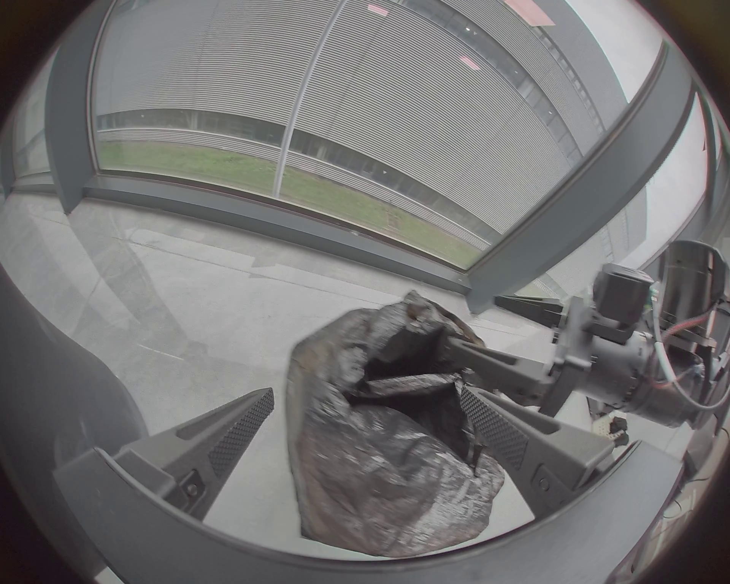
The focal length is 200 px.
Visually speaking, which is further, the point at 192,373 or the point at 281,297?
the point at 281,297

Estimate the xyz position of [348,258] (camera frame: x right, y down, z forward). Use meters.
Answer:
(-0.048, -0.099, 0.544)

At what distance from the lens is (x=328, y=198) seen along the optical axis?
1.619 feet

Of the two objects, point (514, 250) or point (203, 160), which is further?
point (514, 250)

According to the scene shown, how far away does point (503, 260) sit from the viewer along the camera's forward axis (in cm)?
58.9

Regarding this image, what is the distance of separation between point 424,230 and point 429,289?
196 millimetres

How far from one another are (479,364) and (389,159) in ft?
1.56

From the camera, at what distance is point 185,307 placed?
29.5 cm

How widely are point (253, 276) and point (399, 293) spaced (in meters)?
0.38

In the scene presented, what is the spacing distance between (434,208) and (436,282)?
24.3 centimetres

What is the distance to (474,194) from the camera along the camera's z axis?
484mm

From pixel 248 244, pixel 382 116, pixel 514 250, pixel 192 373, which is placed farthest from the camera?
pixel 514 250

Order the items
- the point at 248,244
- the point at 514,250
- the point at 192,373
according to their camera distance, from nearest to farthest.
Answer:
the point at 192,373 < the point at 248,244 < the point at 514,250

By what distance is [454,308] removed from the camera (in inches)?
25.70

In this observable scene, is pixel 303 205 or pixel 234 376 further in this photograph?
pixel 303 205

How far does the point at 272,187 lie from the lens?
0.45m

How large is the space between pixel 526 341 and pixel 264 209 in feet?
4.01

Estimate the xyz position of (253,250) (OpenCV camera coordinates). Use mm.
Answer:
(-268, -104, 427)

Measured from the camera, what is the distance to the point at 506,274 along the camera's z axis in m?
0.57

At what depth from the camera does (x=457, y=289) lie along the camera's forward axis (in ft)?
2.25

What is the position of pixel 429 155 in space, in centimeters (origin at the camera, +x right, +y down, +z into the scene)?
(15.4, -33.4, 40.5)

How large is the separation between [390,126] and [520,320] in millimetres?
1076

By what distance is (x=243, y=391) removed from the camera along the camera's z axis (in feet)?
0.93
